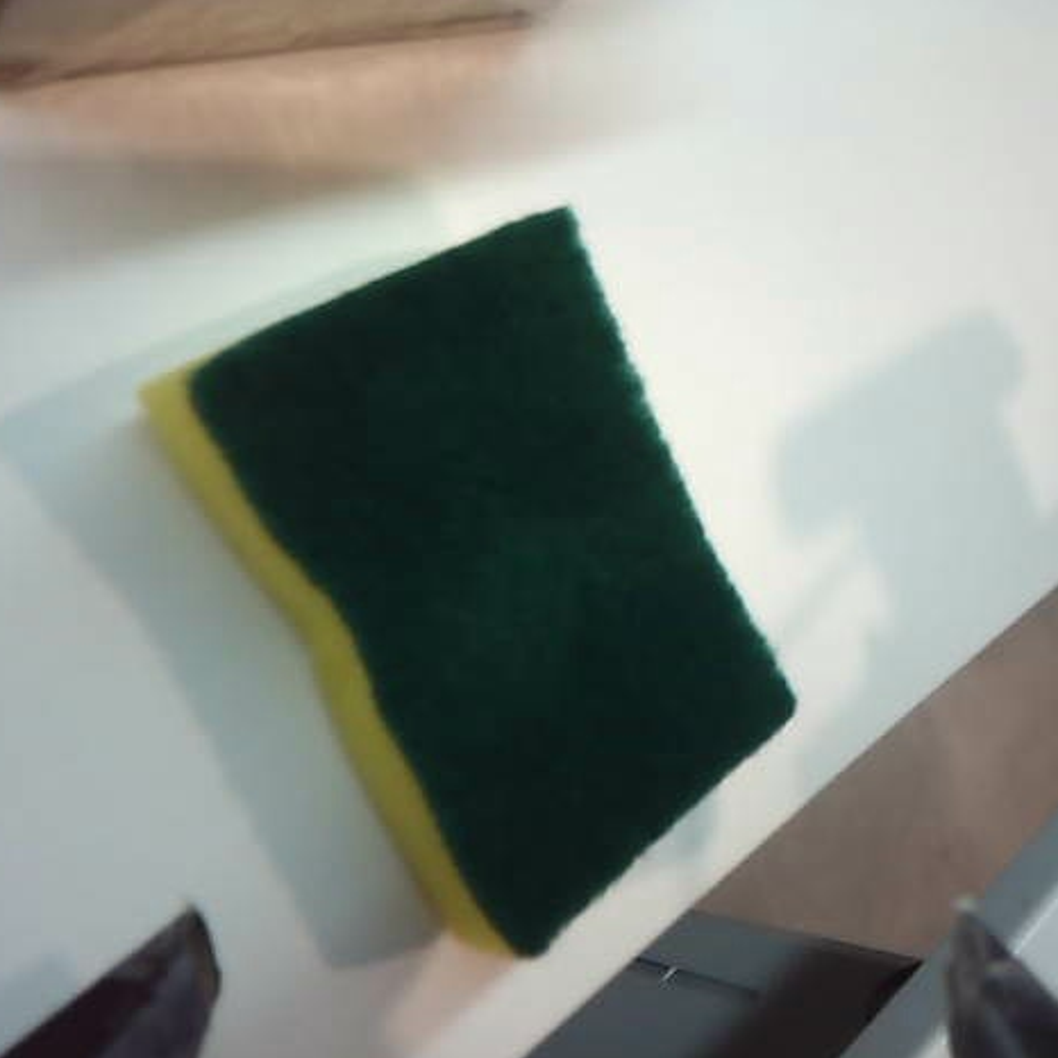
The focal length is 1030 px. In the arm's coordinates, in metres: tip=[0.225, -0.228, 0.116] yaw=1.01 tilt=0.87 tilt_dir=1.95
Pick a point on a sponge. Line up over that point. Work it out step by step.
Sponge: at (477, 559)
Going straight down, the gripper lands at: (295, 836)
Error right in the picture ≈ 0.015 m
Error up in the picture ≈ 0.045 m
Picture right, in the arm's axes = (cos(yaw), sin(yaw)) = (cos(1.01), sin(1.01)) = (0.532, 0.847)
Picture up, in the arm's axes = (-sin(yaw), cos(yaw)) = (-0.847, 0.532)
Move = error right × picture right + error up × picture up = 0.015 × (0.532, 0.847) + 0.045 × (-0.847, 0.532) = (-0.030, 0.037) m
Goal = tip + move = (0.225, -0.228) + (-0.030, 0.037) = (0.195, -0.191) m
Length of the move = √((-0.030)² + 0.037²) = 0.048 m
Lined up already (within 0.02 m)? 0.048 ≥ 0.02, so no
